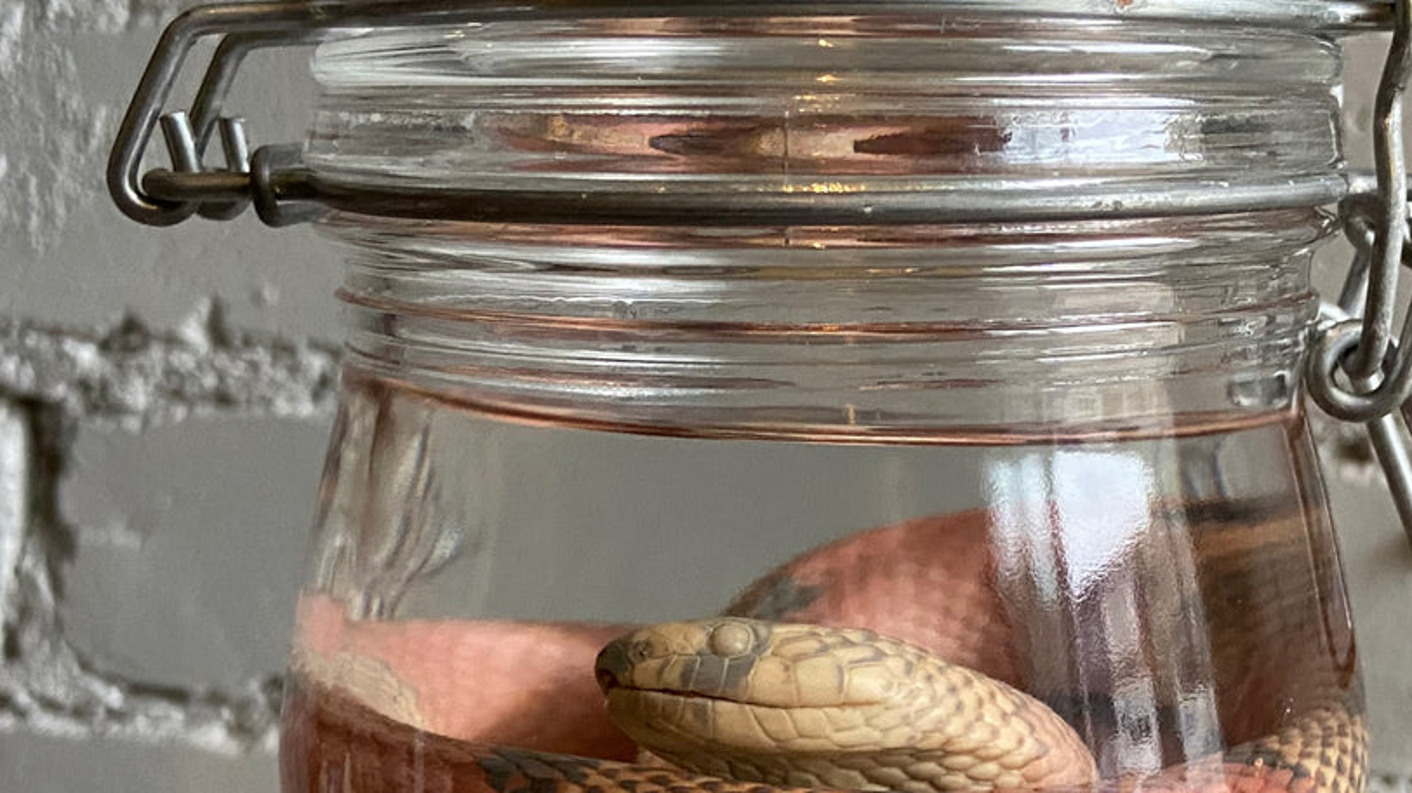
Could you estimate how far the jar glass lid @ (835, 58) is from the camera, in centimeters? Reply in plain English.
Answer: The z-distance from the camera to the jar glass lid @ (835, 58) is 31.3 centimeters.
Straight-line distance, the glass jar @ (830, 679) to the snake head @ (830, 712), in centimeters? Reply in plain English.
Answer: The glass jar @ (830, 679) and the snake head @ (830, 712) sit about 0.3 centimeters from each other.
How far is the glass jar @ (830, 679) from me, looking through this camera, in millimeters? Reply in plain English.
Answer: The glass jar @ (830, 679) has a depth from the camera of 315 millimeters.
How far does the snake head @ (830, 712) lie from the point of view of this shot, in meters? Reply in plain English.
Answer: The camera sees the snake head @ (830, 712) at a depth of 0.315 meters.
